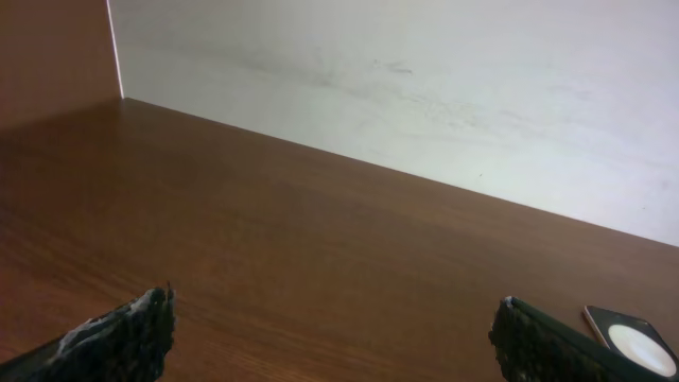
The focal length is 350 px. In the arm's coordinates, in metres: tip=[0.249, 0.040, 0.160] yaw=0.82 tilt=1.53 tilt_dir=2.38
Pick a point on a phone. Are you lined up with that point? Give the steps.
Phone: at (633, 339)
Spot straight below the gripper: below the picture
Gap right in the picture ≈ 0.343 m
Gap up in the picture ≈ 0.172 m
Picture right, in the arm's axes = (cos(yaw), sin(yaw)) = (cos(0.82), sin(0.82)) = (0.682, 0.731)
Picture up, in the arm's axes = (-sin(yaw), cos(yaw)) = (-0.731, 0.682)
Move = gap right × picture right + gap up × picture up = 0.343 × (0.682, 0.731) + 0.172 × (-0.731, 0.682) = (0.108, 0.368) m
Goal = tip + move = (0.249, 0.040) + (0.108, 0.368) = (0.357, 0.408) m
Length of the move = √(0.108² + 0.368²) = 0.384 m
Lined up (within 0.02 m)? 0.384 ≥ 0.02, so no
